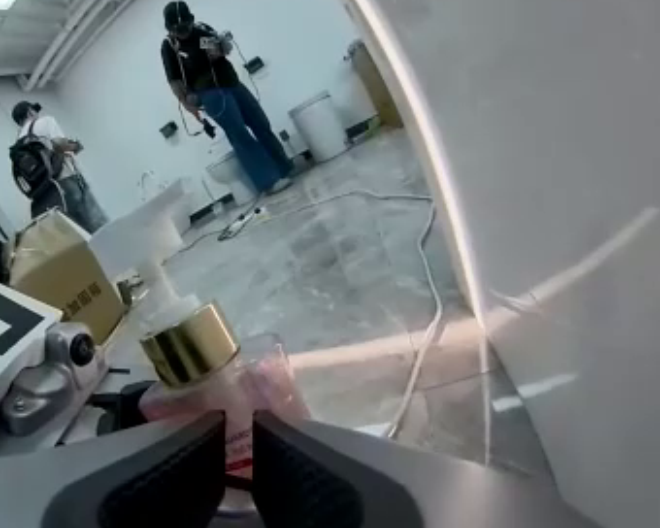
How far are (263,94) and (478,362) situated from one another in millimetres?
2877

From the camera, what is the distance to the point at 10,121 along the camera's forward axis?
1660 millimetres

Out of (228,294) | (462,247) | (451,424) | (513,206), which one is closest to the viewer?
(513,206)

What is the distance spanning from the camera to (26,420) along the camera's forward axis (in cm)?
6.7

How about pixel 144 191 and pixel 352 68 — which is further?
pixel 144 191

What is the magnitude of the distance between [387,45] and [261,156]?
1.888m

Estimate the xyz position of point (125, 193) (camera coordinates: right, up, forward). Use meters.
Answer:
(-2.410, 0.897, 2.896)

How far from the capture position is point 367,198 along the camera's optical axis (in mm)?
1072

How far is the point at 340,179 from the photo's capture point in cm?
149.7

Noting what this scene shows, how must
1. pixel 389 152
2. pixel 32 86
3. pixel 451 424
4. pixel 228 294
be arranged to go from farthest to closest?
pixel 32 86 > pixel 389 152 > pixel 228 294 > pixel 451 424

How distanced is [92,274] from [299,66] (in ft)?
8.133

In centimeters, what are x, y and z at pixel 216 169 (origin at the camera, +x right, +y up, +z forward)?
(-88.2, 77.5, 217.2)

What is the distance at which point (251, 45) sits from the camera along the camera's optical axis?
2311mm

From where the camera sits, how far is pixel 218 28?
7.230ft

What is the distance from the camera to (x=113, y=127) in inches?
99.87

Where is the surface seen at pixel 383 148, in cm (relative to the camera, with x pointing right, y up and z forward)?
(32.8, 66.6, 170.2)

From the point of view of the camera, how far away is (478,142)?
0.209 metres

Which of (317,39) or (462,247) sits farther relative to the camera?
(317,39)

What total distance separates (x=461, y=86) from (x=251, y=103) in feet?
6.828

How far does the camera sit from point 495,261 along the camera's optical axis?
0.909 ft

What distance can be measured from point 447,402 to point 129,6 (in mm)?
3883

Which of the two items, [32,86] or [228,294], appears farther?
[32,86]

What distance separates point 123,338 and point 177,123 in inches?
100.50
